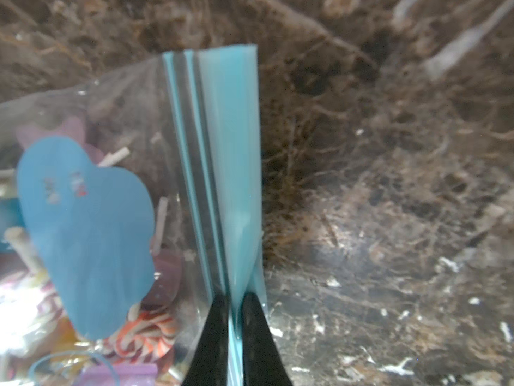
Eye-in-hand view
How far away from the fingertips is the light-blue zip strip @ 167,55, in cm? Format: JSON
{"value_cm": 8.9}
